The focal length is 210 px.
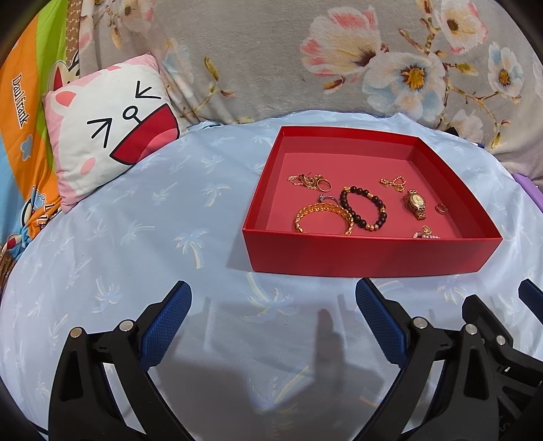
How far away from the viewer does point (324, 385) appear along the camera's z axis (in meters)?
0.097

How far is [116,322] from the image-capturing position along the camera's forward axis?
5.13 inches

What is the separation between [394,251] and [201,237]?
0.179 meters

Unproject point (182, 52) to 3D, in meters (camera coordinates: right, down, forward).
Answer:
(-0.225, -0.424, 0.362)

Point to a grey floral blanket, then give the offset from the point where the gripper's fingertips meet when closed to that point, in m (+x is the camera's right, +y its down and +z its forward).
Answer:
(305, 57), offset (0.074, -0.391, 0.218)

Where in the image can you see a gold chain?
(393, 181)

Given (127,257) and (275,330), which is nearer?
(275,330)

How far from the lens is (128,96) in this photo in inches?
12.80

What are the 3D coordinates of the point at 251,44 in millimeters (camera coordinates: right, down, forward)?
(-44, -389, 339)

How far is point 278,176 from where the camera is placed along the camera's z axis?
0.913 feet

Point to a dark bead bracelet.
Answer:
(364, 211)

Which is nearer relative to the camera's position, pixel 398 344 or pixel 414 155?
pixel 398 344

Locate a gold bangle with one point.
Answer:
(322, 217)

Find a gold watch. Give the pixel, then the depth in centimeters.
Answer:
(414, 202), 20.2 centimeters

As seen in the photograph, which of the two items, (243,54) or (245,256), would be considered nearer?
(245,256)

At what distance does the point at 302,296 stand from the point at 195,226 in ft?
0.463

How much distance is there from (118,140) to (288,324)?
45.7cm

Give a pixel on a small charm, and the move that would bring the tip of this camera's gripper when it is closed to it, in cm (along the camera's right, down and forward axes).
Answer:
(426, 233), offset (15.6, -2.2, 3.9)

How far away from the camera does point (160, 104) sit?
38.9 cm

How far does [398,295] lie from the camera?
0.457 feet

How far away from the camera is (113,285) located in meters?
0.160

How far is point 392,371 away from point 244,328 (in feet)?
0.362

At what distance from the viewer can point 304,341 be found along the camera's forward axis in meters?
0.124
